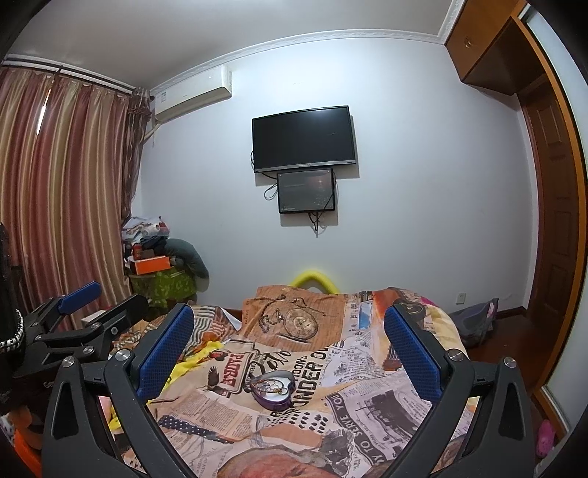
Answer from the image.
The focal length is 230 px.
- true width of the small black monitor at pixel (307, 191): 39 centimetres
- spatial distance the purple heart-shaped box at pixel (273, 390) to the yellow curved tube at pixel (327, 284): 125 centimetres
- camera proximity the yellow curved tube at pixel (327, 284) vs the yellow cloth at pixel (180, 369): the yellow cloth
